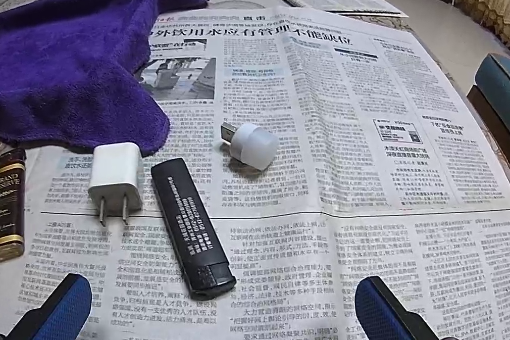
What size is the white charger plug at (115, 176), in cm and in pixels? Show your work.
Real span ≈ 3.9 cm
Endpoints: (115, 143), (115, 214)
Apparent span = 214 - 143 = 71 px
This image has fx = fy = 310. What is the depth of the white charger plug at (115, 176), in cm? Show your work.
Depth = focal length × real span / apparent span = 310 × 3.9 / 71 = 17.0 cm
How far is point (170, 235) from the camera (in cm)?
16.3
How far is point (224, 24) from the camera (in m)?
0.30
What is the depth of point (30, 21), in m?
0.31
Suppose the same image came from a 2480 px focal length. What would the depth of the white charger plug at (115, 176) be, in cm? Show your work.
Depth = focal length × real span / apparent span = 2480 × 3.9 / 71 = 136.2 cm
